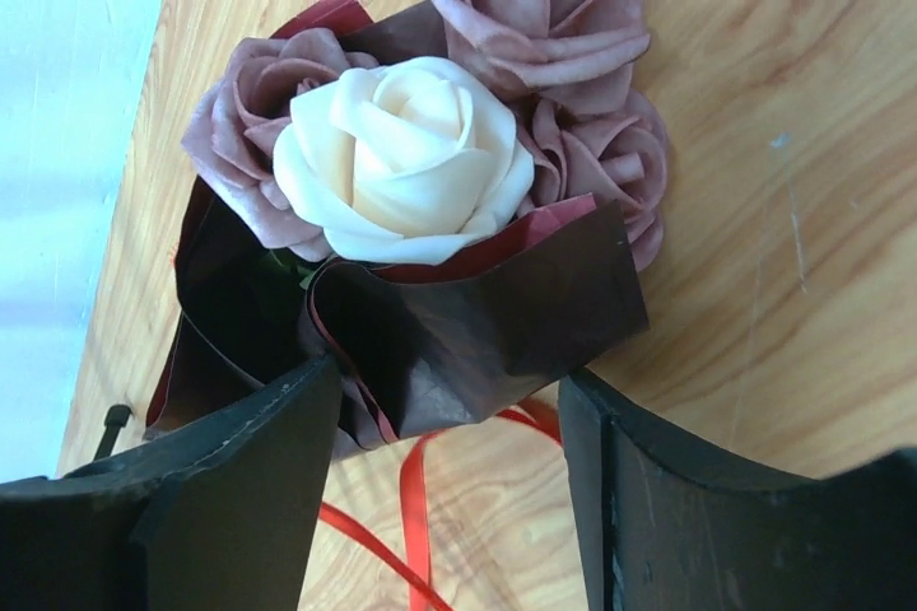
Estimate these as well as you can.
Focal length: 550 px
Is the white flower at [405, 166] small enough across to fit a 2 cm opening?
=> No
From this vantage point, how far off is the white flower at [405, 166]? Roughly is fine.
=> 10 cm
